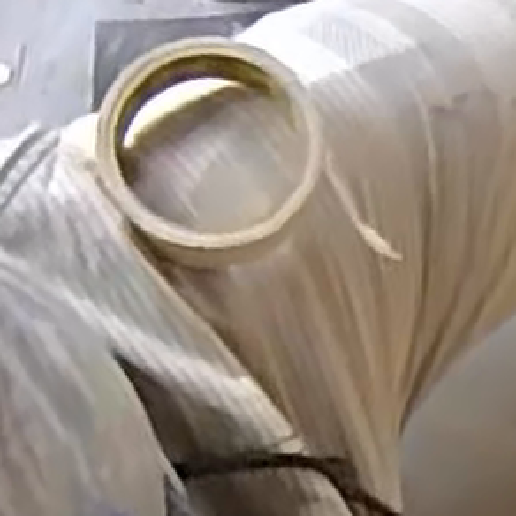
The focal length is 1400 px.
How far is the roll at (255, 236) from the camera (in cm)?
56.7
